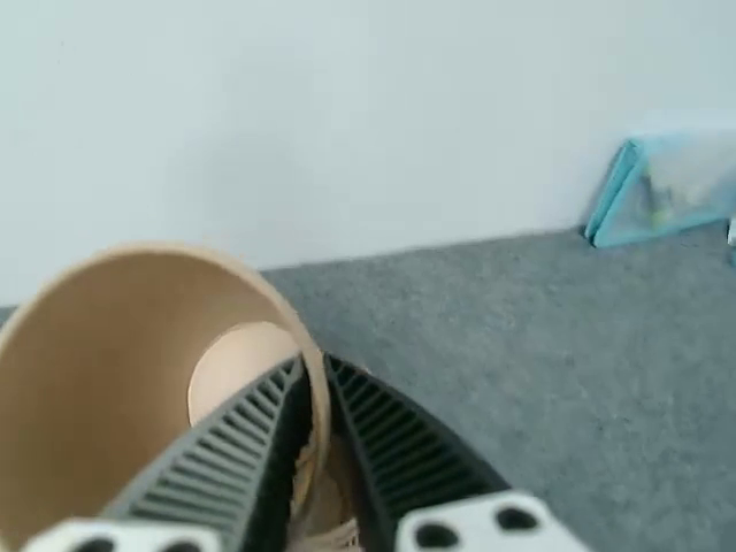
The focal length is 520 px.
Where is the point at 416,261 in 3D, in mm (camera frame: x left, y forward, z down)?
(-48, 499, -16)

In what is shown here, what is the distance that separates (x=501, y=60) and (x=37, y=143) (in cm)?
34.2

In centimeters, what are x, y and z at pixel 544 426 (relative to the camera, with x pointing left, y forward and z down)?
(-14.0, 41.0, 11.6)

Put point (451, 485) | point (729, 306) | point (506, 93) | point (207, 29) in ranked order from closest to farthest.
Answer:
point (451, 485) → point (207, 29) → point (506, 93) → point (729, 306)

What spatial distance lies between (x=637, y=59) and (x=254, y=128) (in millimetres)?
331

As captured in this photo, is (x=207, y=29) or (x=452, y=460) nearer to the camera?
(x=452, y=460)

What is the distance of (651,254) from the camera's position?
569 mm

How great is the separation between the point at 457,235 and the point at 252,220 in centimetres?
22.2

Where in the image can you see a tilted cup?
(128, 344)

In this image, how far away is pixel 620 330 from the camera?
1.608 feet

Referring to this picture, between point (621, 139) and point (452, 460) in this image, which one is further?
point (621, 139)

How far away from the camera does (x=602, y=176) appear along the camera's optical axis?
21.89 inches

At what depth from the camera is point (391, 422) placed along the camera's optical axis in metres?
0.100

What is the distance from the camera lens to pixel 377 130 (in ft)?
1.390

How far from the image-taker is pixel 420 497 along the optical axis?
8.3cm

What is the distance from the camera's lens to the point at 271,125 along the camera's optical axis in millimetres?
392

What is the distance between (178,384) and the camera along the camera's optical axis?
184 mm

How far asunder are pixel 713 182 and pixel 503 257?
275 millimetres
